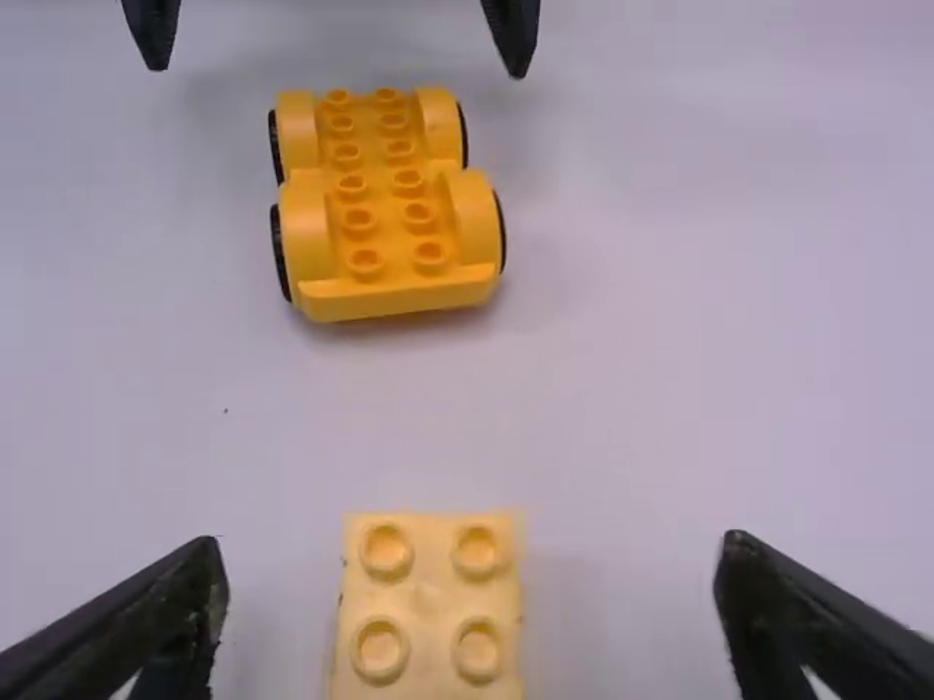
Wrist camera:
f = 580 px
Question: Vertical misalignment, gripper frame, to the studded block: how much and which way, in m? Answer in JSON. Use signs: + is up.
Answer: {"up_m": -0.008}

